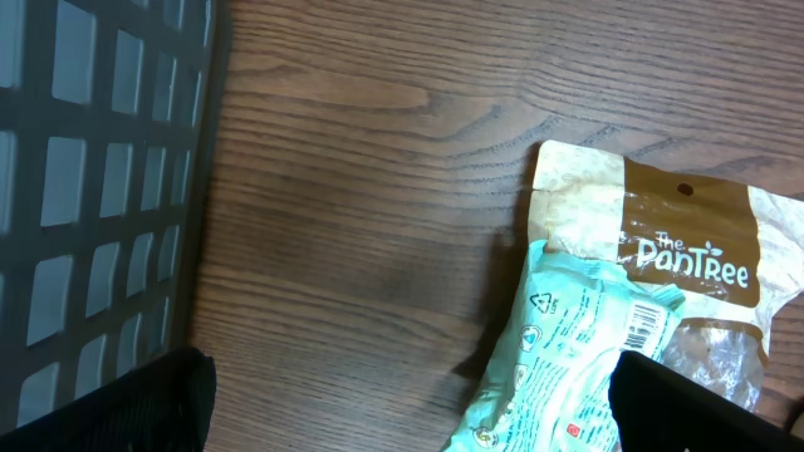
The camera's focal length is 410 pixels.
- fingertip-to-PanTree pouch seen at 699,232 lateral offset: Right: 14.4 cm.
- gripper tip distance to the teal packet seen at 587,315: 11.8 cm.
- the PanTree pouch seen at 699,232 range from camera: 19.5 cm.
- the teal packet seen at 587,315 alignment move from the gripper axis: Right: 8.2 cm, down: 4.2 cm.
